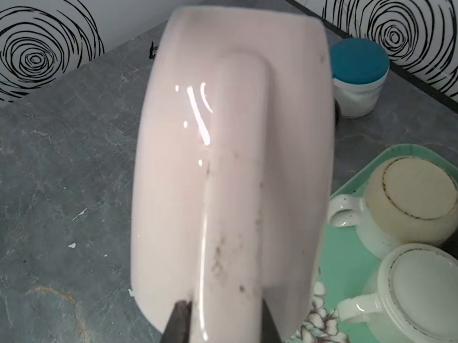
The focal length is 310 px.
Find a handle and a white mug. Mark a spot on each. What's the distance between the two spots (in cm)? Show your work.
Handle: pixel (226, 307), depth ≈ 6.5 cm
White mug: pixel (232, 179), depth ≈ 7.2 cm
Offset across the image ≈ 2.4 cm
Depth offset = 7.2 - 6.5 = 0.7 cm
Total distance = sqrt(offset across the image^2 + depth offset^2) = sqrt(2.4^2 + 0.7^2) = 2.5 cm
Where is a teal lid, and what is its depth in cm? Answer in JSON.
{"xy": [358, 56], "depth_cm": 44.1}
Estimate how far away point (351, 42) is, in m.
0.458
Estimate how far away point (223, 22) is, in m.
0.089
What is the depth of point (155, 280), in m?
0.104
